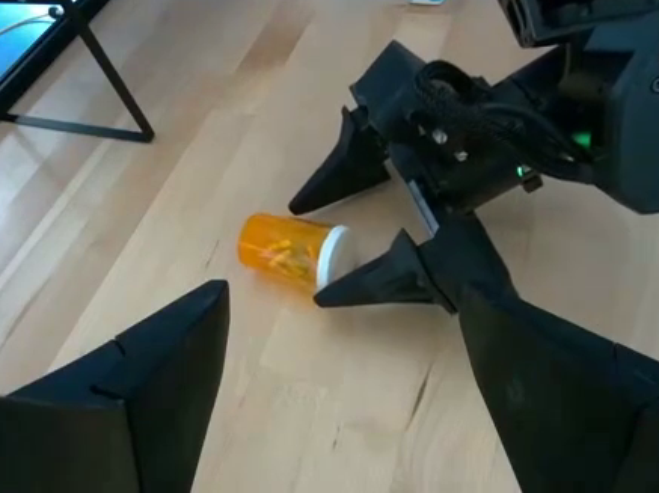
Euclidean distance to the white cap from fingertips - 7.4 in
